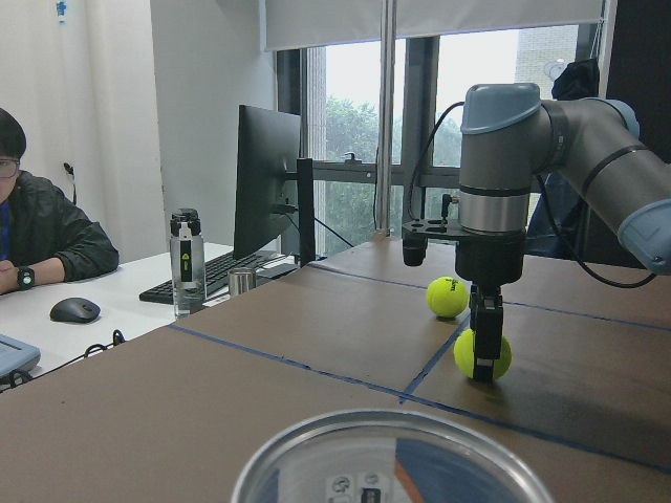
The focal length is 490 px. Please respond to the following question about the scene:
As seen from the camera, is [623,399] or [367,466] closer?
[367,466]

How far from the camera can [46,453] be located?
45.4cm

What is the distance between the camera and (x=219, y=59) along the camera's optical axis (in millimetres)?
2536

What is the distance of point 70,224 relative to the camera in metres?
1.385

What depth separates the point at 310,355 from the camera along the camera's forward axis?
0.662 m

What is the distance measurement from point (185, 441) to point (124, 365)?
0.200 metres

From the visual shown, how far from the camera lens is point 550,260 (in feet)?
3.862

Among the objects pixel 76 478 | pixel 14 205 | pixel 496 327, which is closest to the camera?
pixel 76 478

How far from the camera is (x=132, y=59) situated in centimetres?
221.7

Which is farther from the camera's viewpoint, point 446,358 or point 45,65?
point 45,65

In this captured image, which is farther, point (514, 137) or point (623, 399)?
point (623, 399)

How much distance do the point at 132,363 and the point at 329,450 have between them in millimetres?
311

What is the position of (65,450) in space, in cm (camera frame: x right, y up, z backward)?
(-25.6, -18.5, -45.9)

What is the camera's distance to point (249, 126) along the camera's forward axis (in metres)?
0.990

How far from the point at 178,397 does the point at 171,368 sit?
0.078 m

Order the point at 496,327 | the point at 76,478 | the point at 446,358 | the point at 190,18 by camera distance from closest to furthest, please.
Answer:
the point at 76,478
the point at 496,327
the point at 446,358
the point at 190,18

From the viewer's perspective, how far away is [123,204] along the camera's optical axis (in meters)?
2.431

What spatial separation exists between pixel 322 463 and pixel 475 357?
22.9 cm

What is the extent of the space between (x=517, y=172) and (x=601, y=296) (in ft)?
1.895

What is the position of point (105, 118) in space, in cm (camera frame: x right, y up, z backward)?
(-111.6, 65.6, -235.7)

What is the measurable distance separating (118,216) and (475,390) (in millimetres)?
2295

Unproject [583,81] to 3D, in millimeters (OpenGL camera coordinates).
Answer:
(1043, 731, -2052)

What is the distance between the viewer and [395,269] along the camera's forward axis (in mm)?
1091
